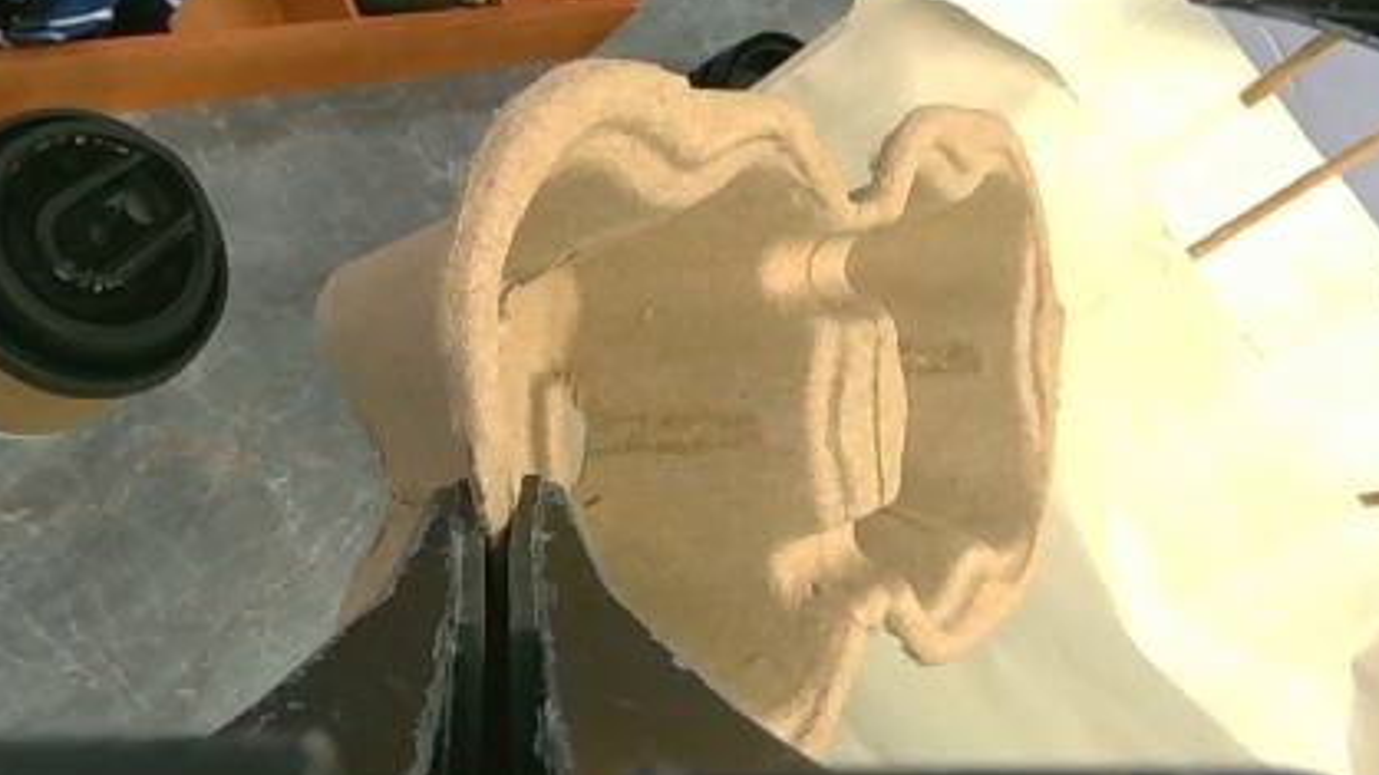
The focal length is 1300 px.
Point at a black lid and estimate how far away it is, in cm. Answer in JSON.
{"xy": [77, 248], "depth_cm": 37.3}
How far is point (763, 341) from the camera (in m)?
0.202
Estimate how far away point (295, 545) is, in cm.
48.9
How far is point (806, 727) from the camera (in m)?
0.191
